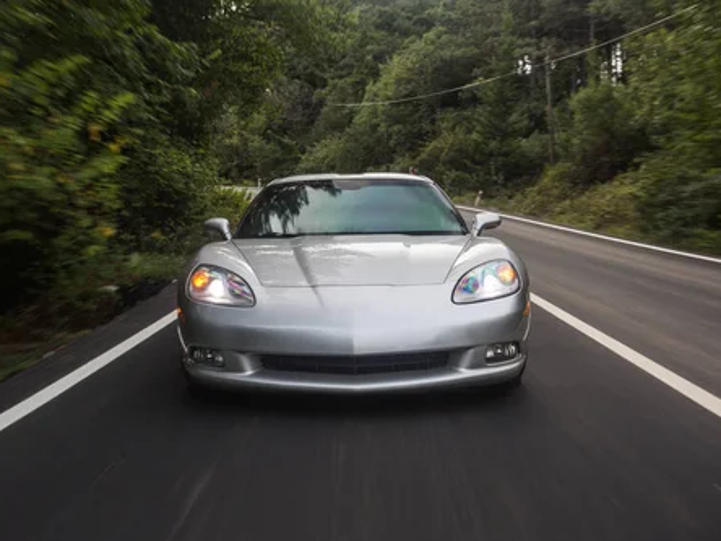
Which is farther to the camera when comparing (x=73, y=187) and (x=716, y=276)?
(x=716, y=276)

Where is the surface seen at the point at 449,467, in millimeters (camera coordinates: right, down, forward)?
(369, 823, 3130)

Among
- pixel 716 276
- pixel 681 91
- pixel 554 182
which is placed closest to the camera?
pixel 716 276

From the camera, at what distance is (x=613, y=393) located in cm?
423

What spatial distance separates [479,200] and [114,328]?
3516cm

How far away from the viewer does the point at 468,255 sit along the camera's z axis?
4.23 meters

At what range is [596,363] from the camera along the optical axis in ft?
16.2

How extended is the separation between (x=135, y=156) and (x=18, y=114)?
253 inches

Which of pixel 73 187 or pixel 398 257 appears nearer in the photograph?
pixel 398 257

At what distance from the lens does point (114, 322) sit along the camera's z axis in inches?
258

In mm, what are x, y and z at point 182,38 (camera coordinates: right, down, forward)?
(-3325, -4335, 13914)

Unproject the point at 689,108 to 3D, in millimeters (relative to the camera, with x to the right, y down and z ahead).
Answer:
(5861, -2895, 13677)

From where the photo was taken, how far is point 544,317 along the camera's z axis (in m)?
6.63

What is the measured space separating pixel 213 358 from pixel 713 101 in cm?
1179

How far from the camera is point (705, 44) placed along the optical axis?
510 inches

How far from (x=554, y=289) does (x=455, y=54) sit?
52.6 meters

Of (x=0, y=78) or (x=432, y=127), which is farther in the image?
(x=432, y=127)

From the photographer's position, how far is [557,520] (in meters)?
2.64

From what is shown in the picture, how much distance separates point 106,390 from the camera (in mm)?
4300

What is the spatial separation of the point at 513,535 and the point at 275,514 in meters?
0.84

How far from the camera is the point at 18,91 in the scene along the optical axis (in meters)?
4.75

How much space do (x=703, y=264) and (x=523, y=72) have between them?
4348 cm

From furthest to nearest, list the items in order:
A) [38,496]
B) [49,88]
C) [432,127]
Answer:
[432,127]
[49,88]
[38,496]
